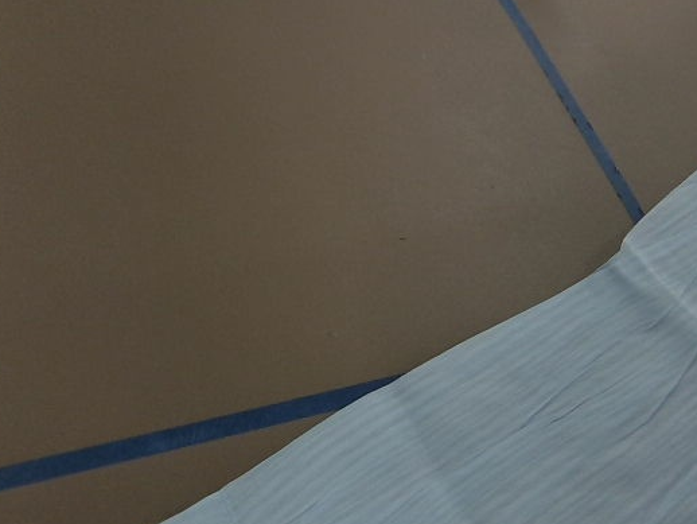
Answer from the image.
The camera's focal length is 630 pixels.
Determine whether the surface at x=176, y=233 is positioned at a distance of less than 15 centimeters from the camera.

No.

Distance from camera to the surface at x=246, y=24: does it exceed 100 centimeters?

No.

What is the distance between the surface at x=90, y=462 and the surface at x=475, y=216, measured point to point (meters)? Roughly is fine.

0.23 meters.

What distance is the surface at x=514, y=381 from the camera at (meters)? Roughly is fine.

0.30 meters.

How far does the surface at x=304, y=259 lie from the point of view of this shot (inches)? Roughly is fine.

13 inches.

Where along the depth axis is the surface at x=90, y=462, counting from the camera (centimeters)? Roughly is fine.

27 centimeters.

